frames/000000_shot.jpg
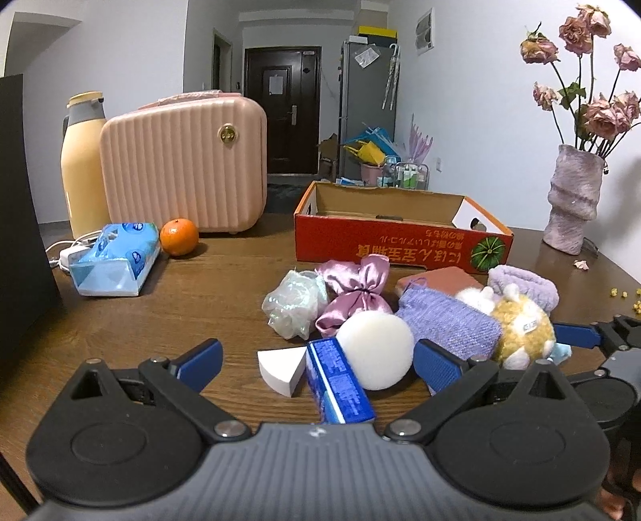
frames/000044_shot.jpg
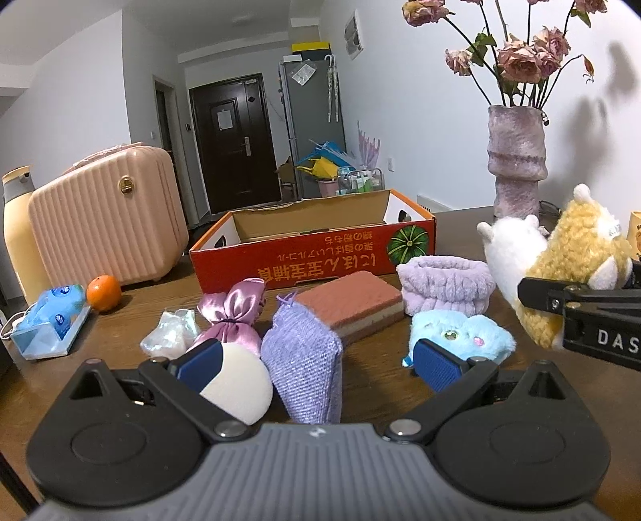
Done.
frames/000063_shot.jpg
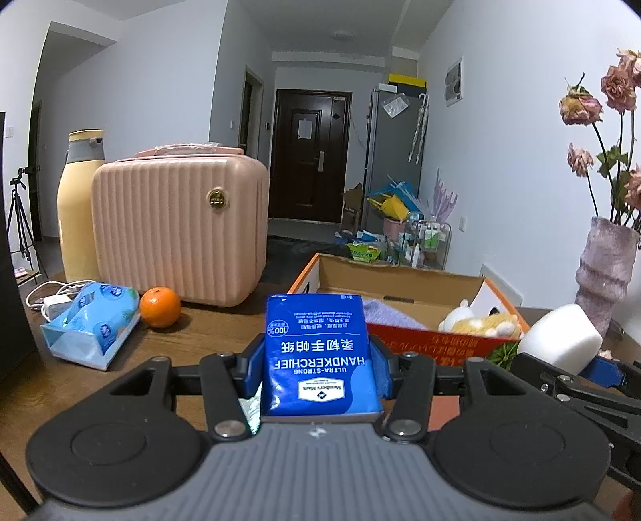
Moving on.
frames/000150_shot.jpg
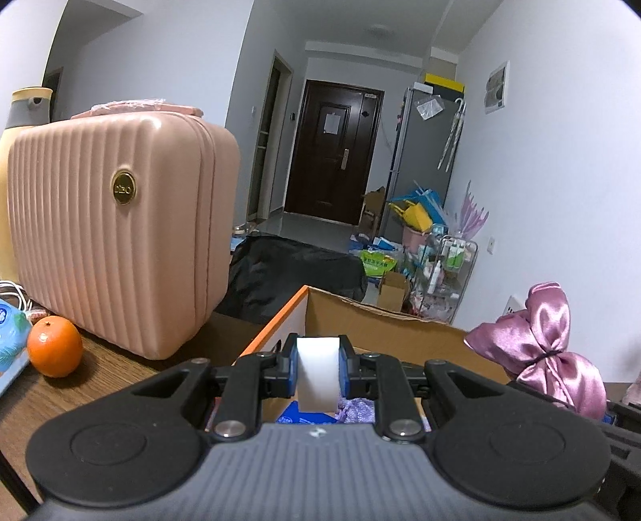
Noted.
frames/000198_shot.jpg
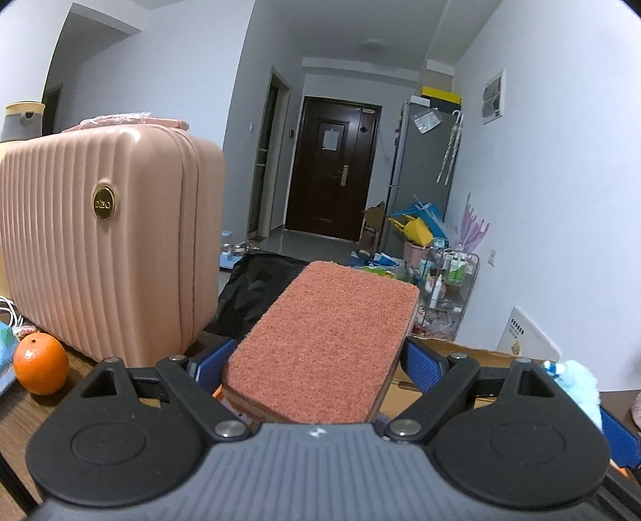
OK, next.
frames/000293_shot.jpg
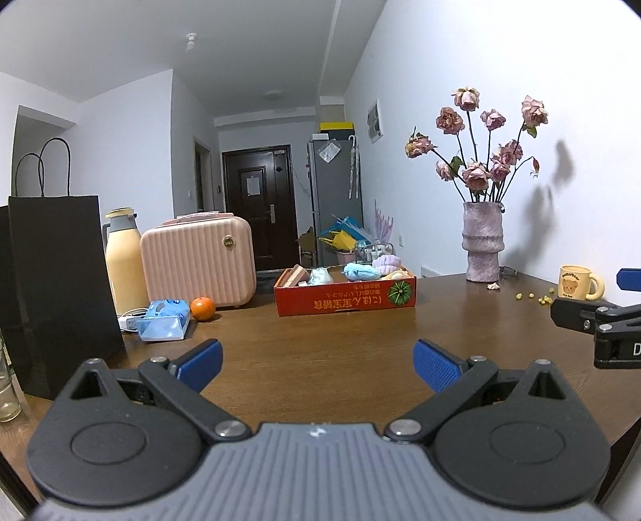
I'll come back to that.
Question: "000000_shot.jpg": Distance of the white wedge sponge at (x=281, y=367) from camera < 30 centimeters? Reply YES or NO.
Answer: YES.

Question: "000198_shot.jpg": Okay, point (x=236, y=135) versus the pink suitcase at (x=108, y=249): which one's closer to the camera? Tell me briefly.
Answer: The pink suitcase at (x=108, y=249) is closer.

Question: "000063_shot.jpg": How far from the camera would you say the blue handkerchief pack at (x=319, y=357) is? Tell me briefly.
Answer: Around 13.2 centimeters.

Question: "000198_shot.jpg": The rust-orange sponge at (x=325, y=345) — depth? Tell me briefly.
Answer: About 13.2 centimeters.

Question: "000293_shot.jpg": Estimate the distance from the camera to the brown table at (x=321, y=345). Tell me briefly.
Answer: 53.0 centimeters or so.

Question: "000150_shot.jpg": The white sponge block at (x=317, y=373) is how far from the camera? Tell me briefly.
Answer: The depth is 12.3 centimeters.

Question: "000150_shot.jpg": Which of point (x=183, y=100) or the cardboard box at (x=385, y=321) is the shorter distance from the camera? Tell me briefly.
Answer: The cardboard box at (x=385, y=321).

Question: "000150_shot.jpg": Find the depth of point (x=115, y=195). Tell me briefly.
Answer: It's roughly 19.5 centimeters from the lens.

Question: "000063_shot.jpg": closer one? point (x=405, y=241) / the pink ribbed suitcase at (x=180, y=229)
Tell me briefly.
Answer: Looks like the pink ribbed suitcase at (x=180, y=229).

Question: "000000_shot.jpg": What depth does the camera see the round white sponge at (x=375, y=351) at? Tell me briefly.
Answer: Somewhere near 21.4 centimeters.

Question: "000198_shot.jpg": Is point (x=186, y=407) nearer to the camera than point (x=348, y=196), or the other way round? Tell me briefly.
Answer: The closer one is point (x=186, y=407).

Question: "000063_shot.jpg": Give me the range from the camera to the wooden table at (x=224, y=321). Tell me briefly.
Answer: Maybe 43.9 centimeters.

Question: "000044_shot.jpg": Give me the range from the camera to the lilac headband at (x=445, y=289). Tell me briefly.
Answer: About 26.8 centimeters.

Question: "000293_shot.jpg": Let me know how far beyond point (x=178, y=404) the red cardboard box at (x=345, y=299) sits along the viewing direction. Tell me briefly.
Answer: Just about 62.0 centimeters.

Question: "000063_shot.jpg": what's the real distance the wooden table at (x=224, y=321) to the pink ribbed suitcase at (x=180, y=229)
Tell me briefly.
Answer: Straight line: 15.5 centimeters.

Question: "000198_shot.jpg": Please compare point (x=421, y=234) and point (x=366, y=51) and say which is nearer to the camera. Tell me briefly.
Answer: I'd say point (x=421, y=234).

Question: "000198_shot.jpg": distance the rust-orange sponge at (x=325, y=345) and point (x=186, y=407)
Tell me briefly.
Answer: I'd say 7.5 centimeters.

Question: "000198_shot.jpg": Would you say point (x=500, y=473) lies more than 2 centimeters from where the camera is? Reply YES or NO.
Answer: YES.

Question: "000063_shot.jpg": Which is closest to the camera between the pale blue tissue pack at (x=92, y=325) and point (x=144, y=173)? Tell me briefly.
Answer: The pale blue tissue pack at (x=92, y=325), I think.

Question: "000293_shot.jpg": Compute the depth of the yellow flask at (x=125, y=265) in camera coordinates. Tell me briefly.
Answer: The yellow flask at (x=125, y=265) sits about 72.6 centimeters away.

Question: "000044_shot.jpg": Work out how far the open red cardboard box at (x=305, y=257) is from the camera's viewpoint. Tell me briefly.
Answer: I'd say 38.2 centimeters.

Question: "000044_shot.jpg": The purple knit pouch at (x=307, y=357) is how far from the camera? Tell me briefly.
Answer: Roughly 15.2 centimeters from the viewpoint.

